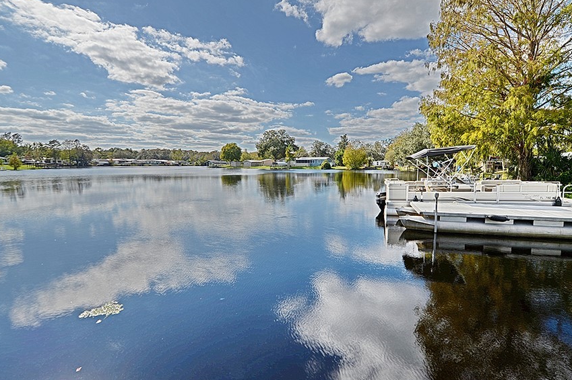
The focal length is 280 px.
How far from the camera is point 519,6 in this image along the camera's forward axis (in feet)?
39.8

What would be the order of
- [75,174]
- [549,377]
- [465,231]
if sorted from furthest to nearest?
[75,174] → [465,231] → [549,377]

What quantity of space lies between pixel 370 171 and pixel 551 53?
40.6 m

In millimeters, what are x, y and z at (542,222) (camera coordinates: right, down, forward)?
(7707, 975, 7643)

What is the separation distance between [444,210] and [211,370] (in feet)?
28.3

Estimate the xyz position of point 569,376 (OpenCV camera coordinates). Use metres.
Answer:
(3.20, 2.11, 2.85)

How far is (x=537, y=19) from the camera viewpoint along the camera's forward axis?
11.9 meters

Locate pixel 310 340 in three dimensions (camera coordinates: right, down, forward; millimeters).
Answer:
(364, 2131, 3878)

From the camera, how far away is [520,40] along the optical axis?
12.9m

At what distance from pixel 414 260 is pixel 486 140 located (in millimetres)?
10840

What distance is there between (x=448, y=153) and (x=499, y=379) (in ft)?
40.1

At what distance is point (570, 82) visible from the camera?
39.5ft

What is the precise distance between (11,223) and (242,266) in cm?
1096

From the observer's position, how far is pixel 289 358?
355cm

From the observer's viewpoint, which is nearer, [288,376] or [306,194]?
[288,376]

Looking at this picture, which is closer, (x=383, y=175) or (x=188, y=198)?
(x=188, y=198)

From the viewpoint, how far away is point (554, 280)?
5.24 m

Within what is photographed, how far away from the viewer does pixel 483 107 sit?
42.8 feet

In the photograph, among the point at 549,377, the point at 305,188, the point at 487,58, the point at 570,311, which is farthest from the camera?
the point at 305,188

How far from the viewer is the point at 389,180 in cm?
1196

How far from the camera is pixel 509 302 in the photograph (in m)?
4.48

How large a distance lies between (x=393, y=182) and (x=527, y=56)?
986 cm

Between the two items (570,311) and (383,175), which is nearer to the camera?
(570,311)
